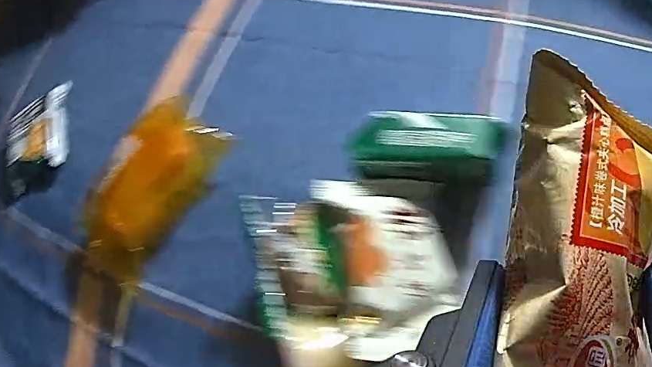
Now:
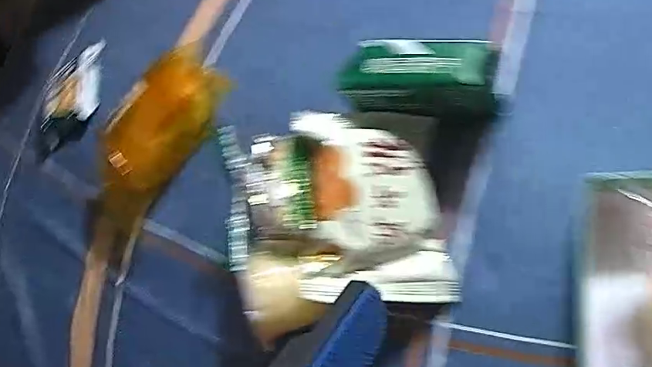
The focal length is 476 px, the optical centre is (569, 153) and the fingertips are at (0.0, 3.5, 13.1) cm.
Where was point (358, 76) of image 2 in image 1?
[376, 148]
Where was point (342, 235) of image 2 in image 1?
[377, 298]
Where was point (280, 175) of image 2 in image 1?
[308, 243]
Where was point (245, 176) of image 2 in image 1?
[272, 244]
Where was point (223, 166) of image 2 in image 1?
[246, 232]
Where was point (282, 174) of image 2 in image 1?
[309, 241]
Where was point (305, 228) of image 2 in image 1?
[338, 292]
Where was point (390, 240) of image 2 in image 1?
[419, 299]
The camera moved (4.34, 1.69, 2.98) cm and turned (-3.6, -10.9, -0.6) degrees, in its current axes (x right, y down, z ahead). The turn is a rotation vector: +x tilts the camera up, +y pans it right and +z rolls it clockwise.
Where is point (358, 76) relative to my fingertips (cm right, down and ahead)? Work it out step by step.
Match in image 1: (376, 148)
Lens distortion: large, but it has little effect on this depth
Corrected for the turn = (376, 148) rotated by (3.6, 10.9, 0.6) degrees = (475, 118)
Disparity in x = 475 - 358 = 117 px
Pixels from centre = 475 - 569 = -94 px
Depth = (focal length · move right - pixels from centre · move ahead) / disparity = (476 · 4.34 - (-94) · 2.98) / 117 = (2065.84 - (-280.12)) / 117 = 2345.96 / 117 = 20.1 cm
Right of the camera ≈ -9.7 cm
Down from the camera ≈ -3.5 cm
Offset = (right, down, depth) - fingertips = (-9.7, -3.5, 20.1) - (0.0, 3.5, 13.1) = (-9.7, -7.0, 7.0) cm
Is that point where the fingertips would close? no
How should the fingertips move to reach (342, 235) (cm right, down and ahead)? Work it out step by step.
Match in image 1: (377, 298)
Lens distortion: large, but it has little effect on this depth
Corrected for the turn = (377, 298) rotated by (3.6, 10.9, 0.6) degrees = (477, 257)
Disparity in x = 477 - 342 = 135 px
Pixels from centre = 477 - 569 = -92 px
Depth = (focal length · move right - pixels from centre · move ahead) / disparity = (476 · 4.34 - (-92) · 2.98) / 135 = (2065.84 - (-274.16)) / 135 = 2340 / 135 = 17.3 cm
Right of the camera ≈ -9.1 cm
Down from the camera ≈ 3.3 cm
Offset = (right, down, depth) - fingertips = (-9.1, 3.3, 17.3) - (0.0, 3.5, 13.1) = (-9.1, -0.2, 4.2) cm
Is that point where the fingertips would close? no
